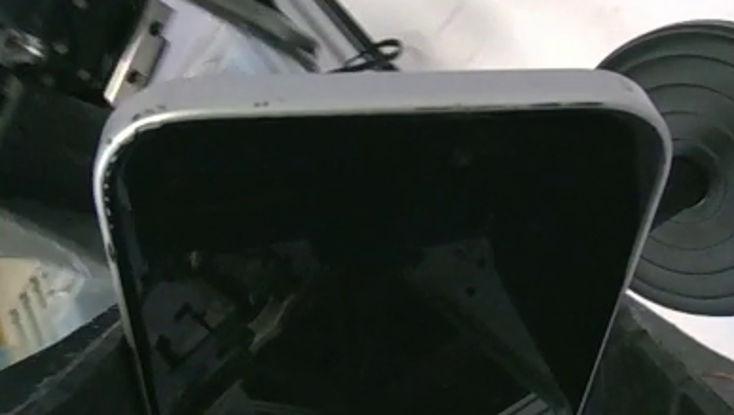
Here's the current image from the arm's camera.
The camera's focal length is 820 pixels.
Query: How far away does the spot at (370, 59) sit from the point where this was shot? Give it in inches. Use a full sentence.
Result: The estimated depth of the spot at (370, 59) from the camera is 27.4 in.
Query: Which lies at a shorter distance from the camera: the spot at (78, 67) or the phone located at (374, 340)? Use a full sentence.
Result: Comparing the spot at (78, 67) with the phone located at (374, 340), the nearer to the camera is the phone located at (374, 340).
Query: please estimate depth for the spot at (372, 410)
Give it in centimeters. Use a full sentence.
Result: The distance between the lens and the spot at (372, 410) is 12.8 cm.
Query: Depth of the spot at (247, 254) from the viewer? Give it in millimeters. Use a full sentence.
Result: The spot at (247, 254) appears at a camera distance of 105 mm.
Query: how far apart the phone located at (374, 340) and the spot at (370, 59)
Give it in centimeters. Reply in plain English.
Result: Straight-line distance, the phone located at (374, 340) to the spot at (370, 59): 59.5 cm.
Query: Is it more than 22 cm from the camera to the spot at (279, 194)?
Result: No
